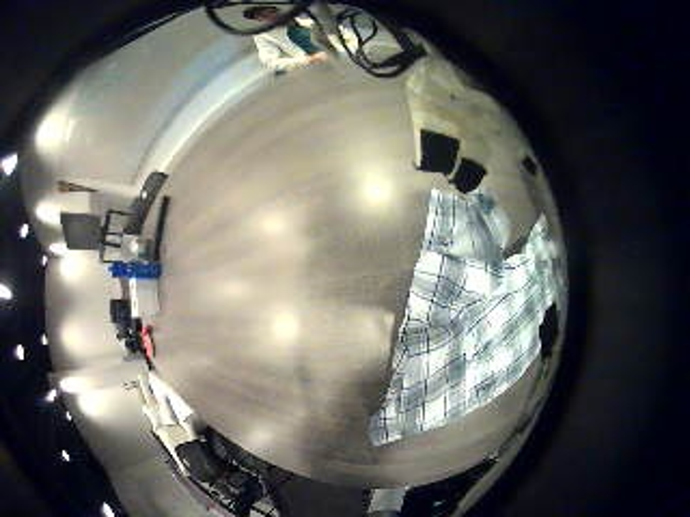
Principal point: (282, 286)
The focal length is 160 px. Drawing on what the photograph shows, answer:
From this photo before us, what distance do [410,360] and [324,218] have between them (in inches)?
9.08

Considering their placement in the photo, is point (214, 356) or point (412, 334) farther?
point (214, 356)

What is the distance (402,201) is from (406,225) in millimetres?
35

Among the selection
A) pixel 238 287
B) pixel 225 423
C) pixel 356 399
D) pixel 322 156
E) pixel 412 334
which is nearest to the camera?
pixel 412 334

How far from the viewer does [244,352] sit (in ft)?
1.043

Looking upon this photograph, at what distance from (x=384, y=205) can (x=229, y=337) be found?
377 mm

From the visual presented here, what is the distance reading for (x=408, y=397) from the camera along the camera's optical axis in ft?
0.460

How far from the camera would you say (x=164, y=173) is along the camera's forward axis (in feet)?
3.175

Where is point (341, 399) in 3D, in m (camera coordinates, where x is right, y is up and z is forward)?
(0.094, -0.177, 0.210)

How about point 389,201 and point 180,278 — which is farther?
point 180,278

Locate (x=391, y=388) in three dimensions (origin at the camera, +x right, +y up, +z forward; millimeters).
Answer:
(147, -137, 165)

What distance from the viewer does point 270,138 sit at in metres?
0.290

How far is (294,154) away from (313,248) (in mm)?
203

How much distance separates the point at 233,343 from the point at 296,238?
0.836 ft

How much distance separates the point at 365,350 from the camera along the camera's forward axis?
19.7 centimetres

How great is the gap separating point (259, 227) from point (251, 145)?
9.86 inches

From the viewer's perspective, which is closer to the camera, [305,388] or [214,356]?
[305,388]

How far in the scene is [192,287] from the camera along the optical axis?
432mm

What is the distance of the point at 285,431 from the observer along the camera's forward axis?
0.865ft

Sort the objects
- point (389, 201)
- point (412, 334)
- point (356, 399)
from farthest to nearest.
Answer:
point (356, 399), point (389, 201), point (412, 334)

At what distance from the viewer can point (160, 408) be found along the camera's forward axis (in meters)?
1.527

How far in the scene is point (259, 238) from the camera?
29.7 centimetres

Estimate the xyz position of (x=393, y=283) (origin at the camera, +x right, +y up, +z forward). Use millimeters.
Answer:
(142, 4, 180)
